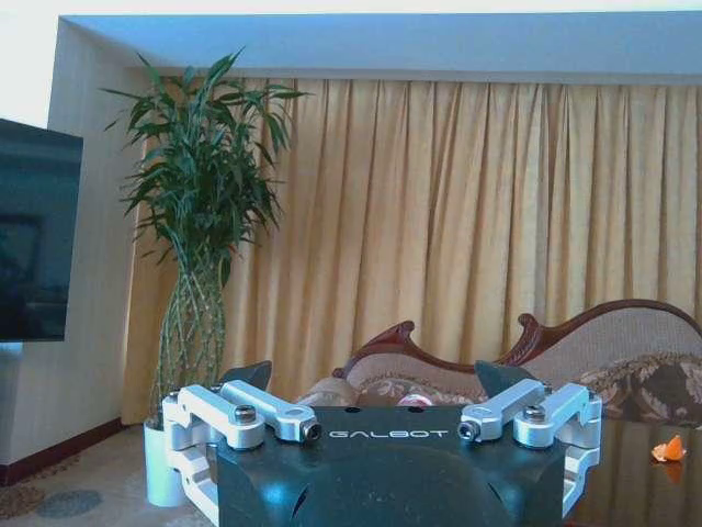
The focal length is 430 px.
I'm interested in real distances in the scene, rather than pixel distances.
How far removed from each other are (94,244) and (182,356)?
98.0cm

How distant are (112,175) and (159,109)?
71.5cm

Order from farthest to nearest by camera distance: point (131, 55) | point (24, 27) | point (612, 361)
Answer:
point (131, 55)
point (24, 27)
point (612, 361)

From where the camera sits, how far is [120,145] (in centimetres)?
262.8

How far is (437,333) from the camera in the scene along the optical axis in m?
2.617

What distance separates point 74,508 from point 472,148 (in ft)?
9.028

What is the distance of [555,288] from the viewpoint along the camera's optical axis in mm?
2563

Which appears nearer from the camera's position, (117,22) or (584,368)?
(584,368)

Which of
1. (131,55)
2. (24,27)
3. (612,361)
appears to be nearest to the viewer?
(612,361)

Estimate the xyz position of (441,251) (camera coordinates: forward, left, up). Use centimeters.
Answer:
(265.6, -54.4, 10.6)

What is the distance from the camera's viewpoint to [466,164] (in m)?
2.653

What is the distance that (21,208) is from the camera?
1.857 meters

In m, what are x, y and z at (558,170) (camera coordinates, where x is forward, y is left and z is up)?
(2.589, -1.240, 0.593)

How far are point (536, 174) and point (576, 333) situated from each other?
3.349 feet

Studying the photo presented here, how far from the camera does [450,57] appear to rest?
231.3 centimetres

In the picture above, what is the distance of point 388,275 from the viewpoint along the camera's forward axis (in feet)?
8.767

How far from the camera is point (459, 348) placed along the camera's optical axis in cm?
257.5

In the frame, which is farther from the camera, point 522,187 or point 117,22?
point 522,187

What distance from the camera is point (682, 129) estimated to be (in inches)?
99.27

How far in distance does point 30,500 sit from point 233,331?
4.052 feet

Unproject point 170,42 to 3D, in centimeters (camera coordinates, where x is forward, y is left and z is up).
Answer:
(232.2, 98.8, 122.9)

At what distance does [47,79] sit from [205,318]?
4.623ft

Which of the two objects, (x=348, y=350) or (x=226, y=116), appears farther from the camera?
(x=348, y=350)
